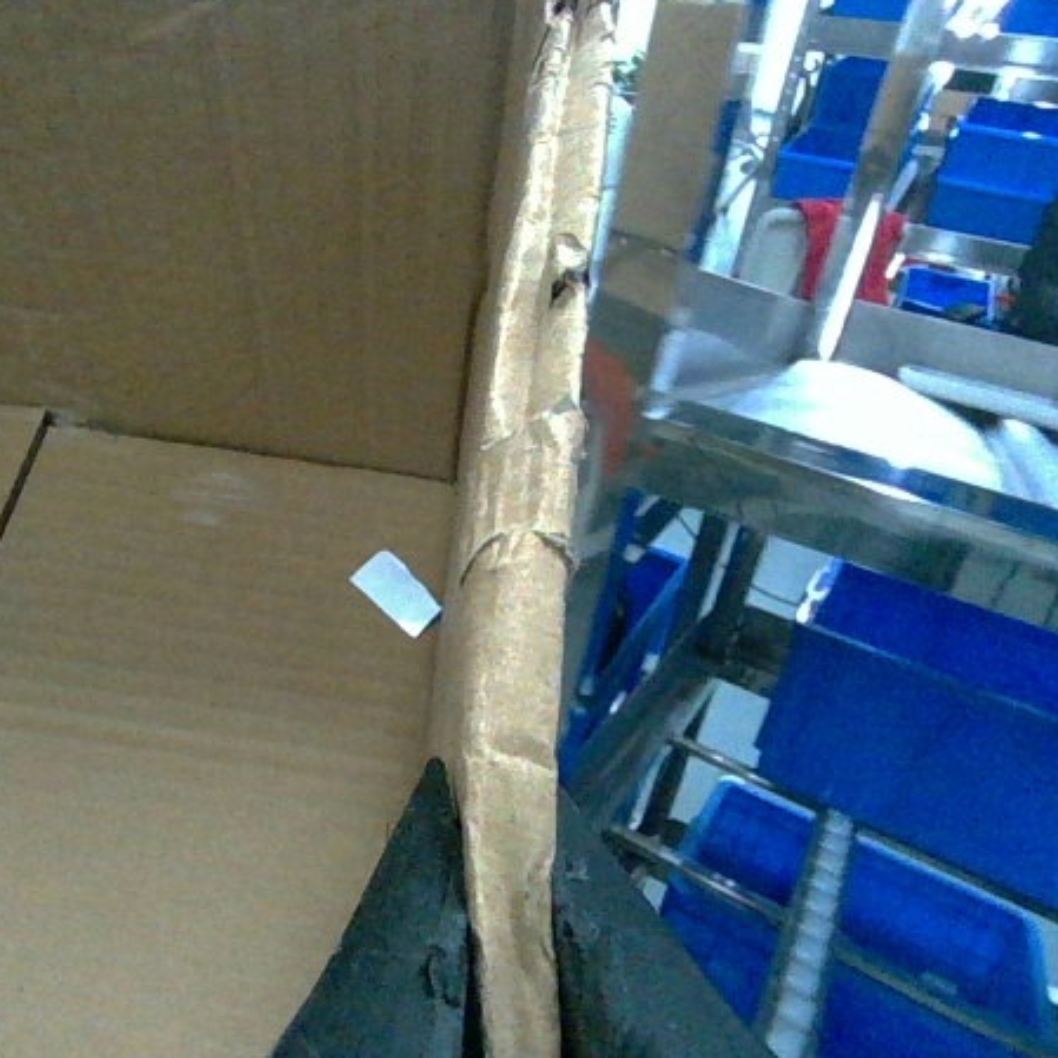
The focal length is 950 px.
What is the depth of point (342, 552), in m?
0.312
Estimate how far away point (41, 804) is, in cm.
27.0
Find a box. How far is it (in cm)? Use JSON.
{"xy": [34, 738], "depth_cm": 28.0}
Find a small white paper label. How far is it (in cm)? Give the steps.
Position in the image: (385, 580)
Edge pixels: (368, 563), (428, 623)
Span in pixels = sqrt((428 - 368)^2 + (623 - 563)^2) = 85 px
Physical span: about 2.8 cm
Distance = focal length * physical span / span in pixels = 950 * 2.8 / 85 = 31.3 cm
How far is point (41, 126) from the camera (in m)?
0.229
